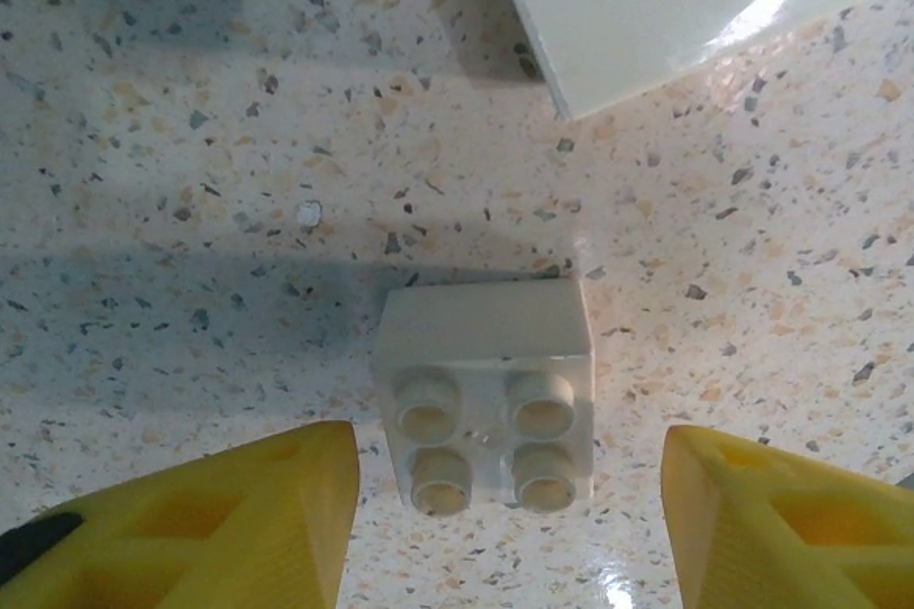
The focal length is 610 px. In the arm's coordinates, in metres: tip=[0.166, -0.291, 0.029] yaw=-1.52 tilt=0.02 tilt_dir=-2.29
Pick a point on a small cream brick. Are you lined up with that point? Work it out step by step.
Small cream brick: at (488, 398)
Spot straight below the gripper: (508, 456)
Offset right in the image: about -0.002 m
Offset up in the image: about 0.012 m
Image right, in the arm's axes = (cos(yaw), sin(yaw)) = (cos(-1.52), sin(-1.52)) = (0.051, -0.999)
Image up, in the arm's axes = (-sin(yaw), cos(yaw)) = (0.999, 0.051)
Move = offset right * image right + offset up * image up = -0.002 * (0.051, -0.999) + 0.012 * (0.999, 0.051) = (0.012, 0.003) m
Target = tip + move = (0.166, -0.291) + (0.012, 0.003) = (0.178, -0.288) m
Distance to move = sqrt(0.012^2 + 0.003^2) = 0.012 m
Lined up (within 0.02 m)? 0.012 < 0.02, so yes
